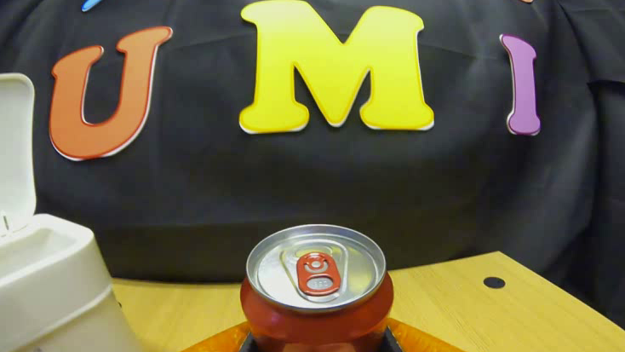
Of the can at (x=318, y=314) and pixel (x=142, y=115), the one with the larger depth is pixel (x=142, y=115).
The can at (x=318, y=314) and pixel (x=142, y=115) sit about 47.5 cm from each other.
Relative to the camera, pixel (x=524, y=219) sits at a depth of 51.8 cm.
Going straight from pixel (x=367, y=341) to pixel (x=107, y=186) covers 51.6 cm.
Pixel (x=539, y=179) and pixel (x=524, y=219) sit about 12.3 cm from each other.
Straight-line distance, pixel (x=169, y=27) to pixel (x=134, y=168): 30.7 cm.
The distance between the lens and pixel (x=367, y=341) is 8.3 cm.
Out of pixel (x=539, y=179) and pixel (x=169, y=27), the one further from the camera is pixel (x=539, y=179).
